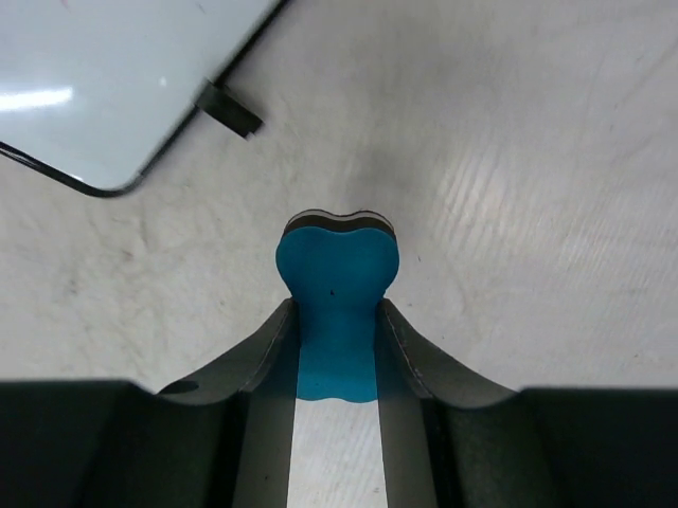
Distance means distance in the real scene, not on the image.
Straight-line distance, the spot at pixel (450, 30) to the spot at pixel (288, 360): 0.190 m.
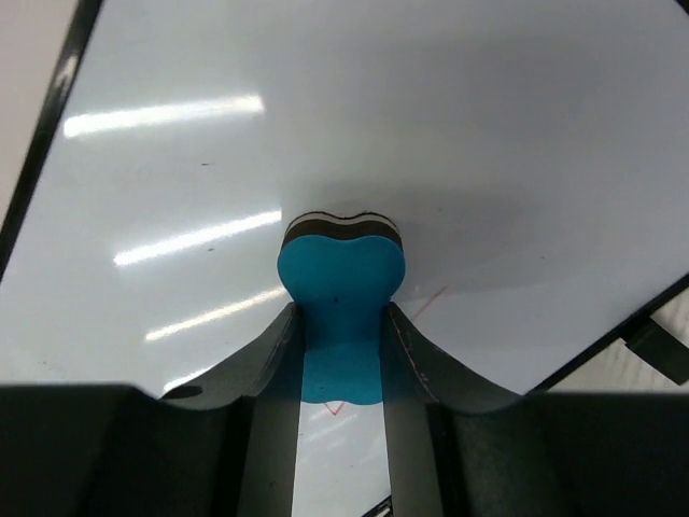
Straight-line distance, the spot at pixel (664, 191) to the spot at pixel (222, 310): 0.161 m.
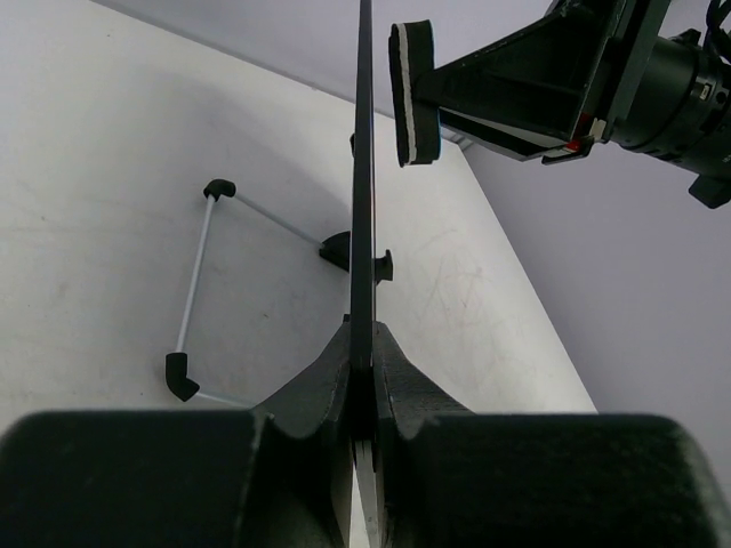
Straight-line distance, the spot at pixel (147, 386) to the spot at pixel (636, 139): 0.296 m.
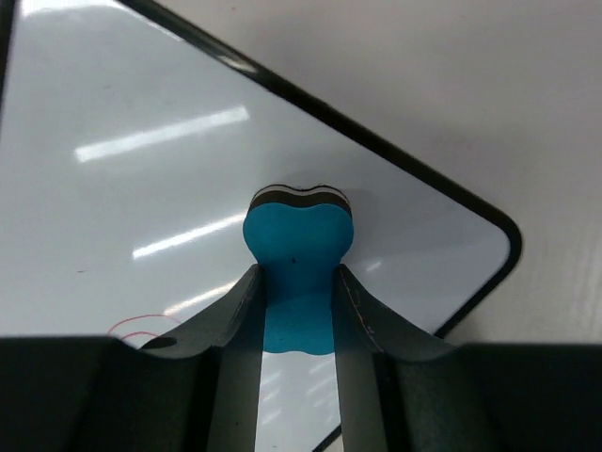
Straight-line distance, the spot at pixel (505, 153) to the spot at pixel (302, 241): 0.117 m.
